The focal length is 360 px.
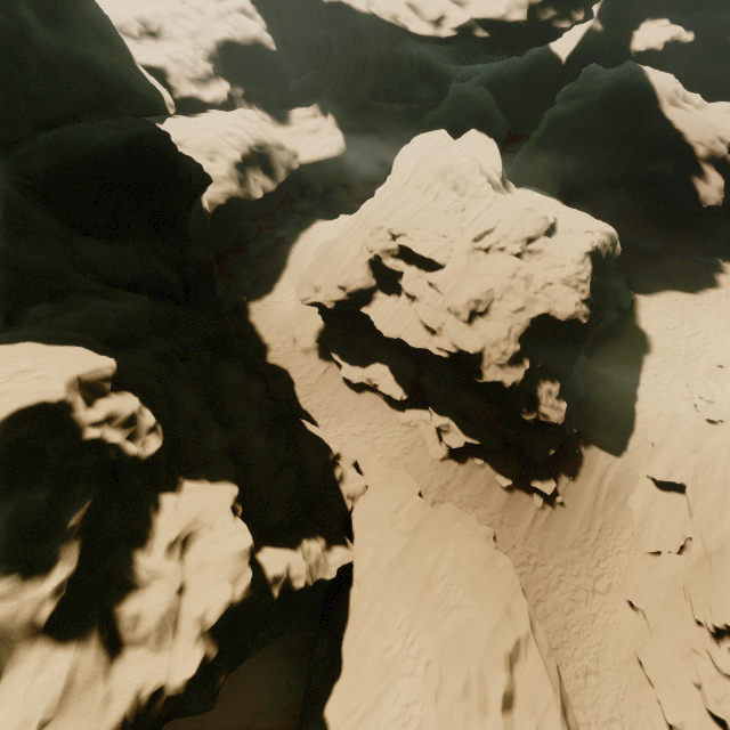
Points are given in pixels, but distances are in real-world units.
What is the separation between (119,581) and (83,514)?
1445mm

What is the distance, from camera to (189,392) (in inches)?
418

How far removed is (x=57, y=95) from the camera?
15.9m

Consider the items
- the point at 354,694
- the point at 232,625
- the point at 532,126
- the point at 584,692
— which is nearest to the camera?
the point at 232,625

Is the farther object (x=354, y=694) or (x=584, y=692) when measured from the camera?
(x=584, y=692)

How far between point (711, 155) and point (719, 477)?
26.4m

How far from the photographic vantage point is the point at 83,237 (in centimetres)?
1414

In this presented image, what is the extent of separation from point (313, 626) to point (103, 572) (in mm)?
9336

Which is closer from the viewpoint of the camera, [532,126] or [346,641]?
[346,641]

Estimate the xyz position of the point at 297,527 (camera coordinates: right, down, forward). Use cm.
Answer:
(-200, 479, 1075)

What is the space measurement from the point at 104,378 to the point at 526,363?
51.8 feet

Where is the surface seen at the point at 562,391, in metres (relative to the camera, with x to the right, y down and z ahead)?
(9.54, 1.29, 17.59)

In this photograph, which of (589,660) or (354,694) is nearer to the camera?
(354,694)

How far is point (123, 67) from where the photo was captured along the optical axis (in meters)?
18.4

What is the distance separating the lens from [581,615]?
1427 cm

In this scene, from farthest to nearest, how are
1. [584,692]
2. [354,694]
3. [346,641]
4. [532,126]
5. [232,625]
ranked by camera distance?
[532,126]
[584,692]
[346,641]
[354,694]
[232,625]

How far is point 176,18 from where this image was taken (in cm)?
3000

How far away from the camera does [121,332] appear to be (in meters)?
11.1

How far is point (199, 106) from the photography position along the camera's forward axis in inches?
1133

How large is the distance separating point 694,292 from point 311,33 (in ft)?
130

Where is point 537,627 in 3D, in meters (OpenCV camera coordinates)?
(5.31, 8.08, 11.22)

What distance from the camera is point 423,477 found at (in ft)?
54.8

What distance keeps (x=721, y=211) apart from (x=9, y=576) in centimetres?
4382
